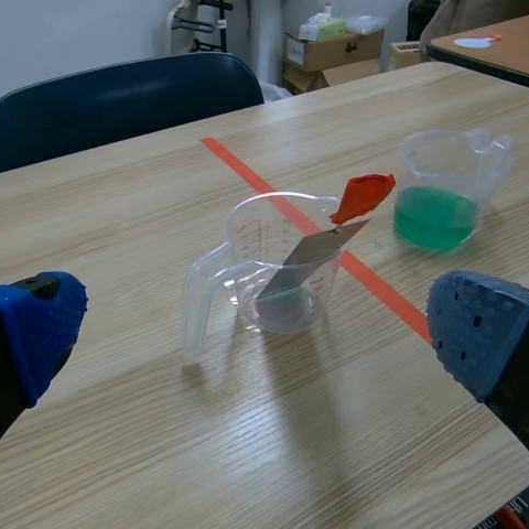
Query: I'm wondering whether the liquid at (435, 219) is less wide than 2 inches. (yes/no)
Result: no
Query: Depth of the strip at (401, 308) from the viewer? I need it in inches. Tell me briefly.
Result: The distance between the lens and the strip at (401, 308) is 14.7 inches.
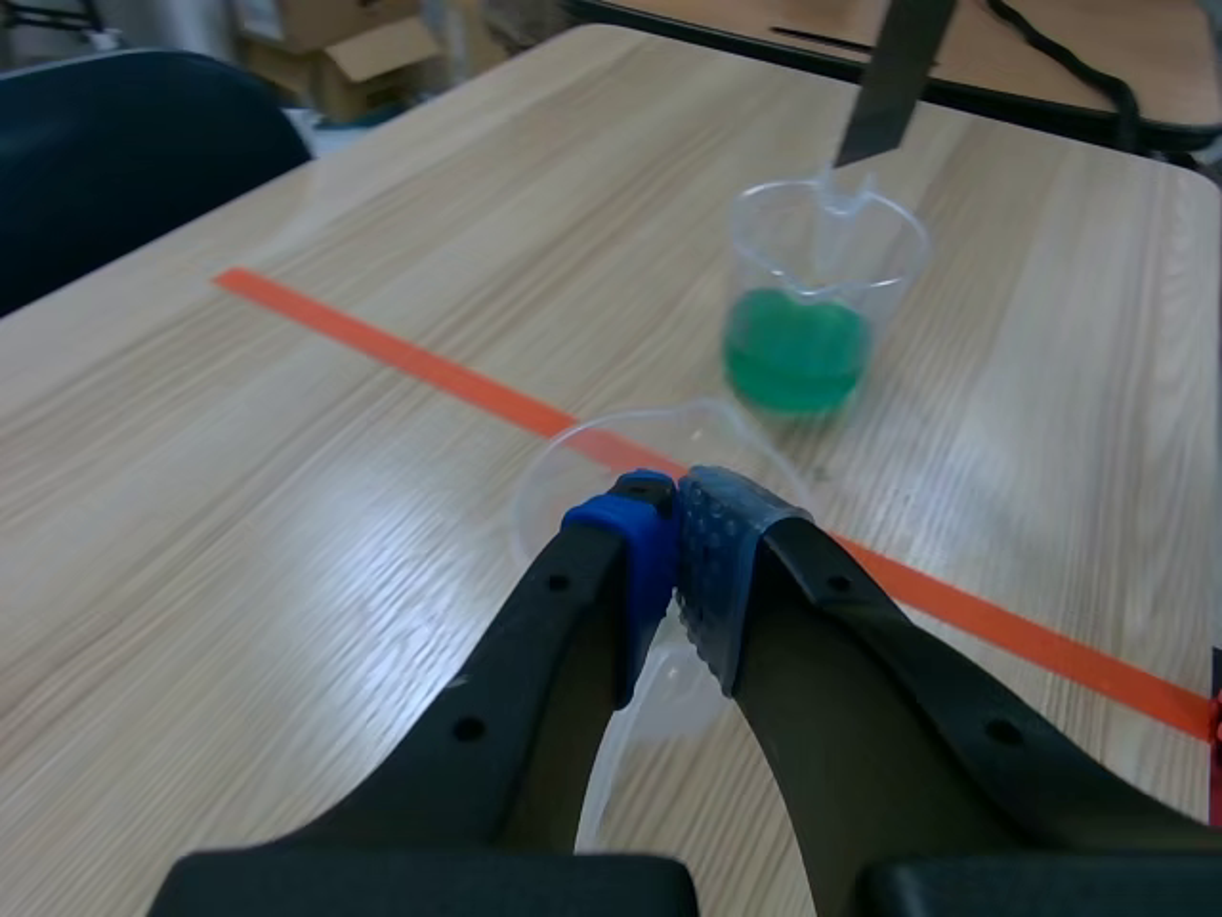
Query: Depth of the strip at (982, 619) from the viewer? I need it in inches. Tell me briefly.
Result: The distance between the lens and the strip at (982, 619) is 12.5 inches.
